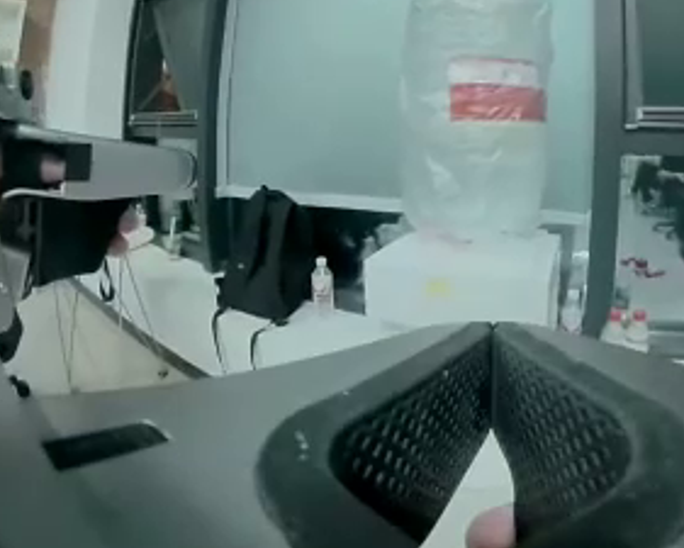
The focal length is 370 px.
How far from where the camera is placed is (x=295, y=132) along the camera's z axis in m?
1.486

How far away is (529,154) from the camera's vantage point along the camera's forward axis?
1.623 feet

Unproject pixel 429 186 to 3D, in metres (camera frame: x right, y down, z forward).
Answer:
(0.132, -0.133, 0.558)

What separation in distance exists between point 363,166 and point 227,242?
881 millimetres

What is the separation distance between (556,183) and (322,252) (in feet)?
3.342

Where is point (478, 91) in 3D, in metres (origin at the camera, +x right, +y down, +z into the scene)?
(0.185, -0.259, 0.460)

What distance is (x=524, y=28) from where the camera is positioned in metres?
0.402

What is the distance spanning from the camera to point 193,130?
5.920 feet

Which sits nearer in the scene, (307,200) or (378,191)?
(378,191)

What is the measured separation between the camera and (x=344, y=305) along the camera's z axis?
1506 millimetres

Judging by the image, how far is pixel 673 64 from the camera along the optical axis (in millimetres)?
610

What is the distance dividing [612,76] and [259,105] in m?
1.424

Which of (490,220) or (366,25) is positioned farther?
(366,25)

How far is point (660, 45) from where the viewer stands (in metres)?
0.609

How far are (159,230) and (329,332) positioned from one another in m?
1.591

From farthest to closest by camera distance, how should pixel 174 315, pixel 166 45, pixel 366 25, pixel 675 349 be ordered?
pixel 166 45, pixel 174 315, pixel 366 25, pixel 675 349

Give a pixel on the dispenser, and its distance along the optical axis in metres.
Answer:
(466, 266), 0.534 metres

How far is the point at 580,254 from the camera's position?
3.095 ft
